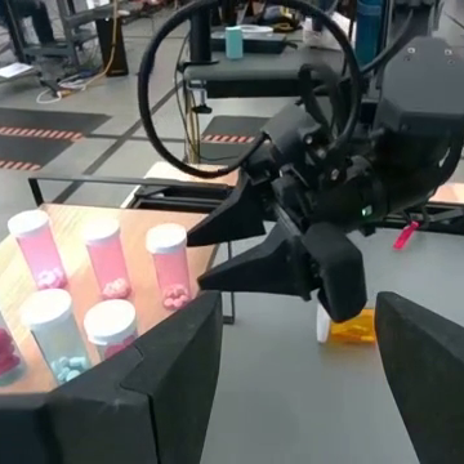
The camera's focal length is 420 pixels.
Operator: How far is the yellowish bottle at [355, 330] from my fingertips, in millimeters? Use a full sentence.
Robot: The straight-line distance between the gripper tips and the yellowish bottle at [355, 330] is 373 mm.
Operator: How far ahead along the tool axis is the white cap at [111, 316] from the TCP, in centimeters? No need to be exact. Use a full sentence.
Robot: The remaining forward travel before the fingers are even with the white cap at [111, 316] is 10 cm.
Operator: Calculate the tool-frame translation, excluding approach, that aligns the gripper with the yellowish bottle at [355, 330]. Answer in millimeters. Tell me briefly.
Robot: Shift 90 mm right and 200 mm down.
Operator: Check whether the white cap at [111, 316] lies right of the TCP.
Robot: No
